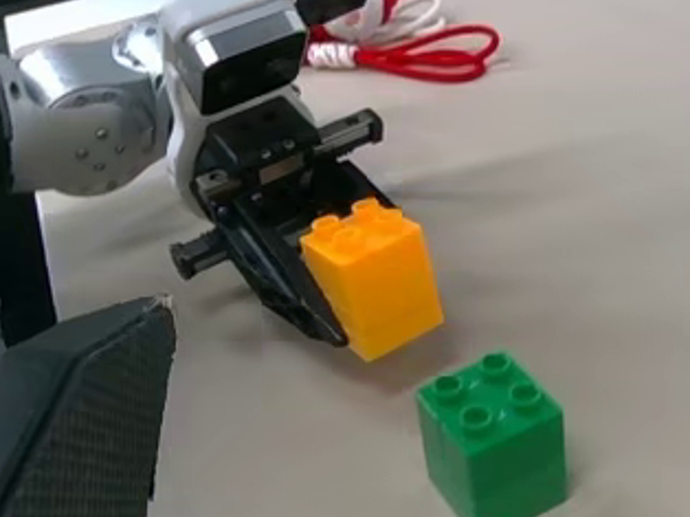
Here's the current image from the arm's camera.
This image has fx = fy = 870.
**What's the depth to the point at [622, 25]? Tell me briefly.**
Maybe 545 mm.

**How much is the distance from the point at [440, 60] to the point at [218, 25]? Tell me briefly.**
Around 257 mm.

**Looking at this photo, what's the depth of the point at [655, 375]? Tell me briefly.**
Close to 286 mm.

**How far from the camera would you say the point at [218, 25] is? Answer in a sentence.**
Its depth is about 295 mm.

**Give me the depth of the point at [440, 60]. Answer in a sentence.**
The depth is 527 mm.

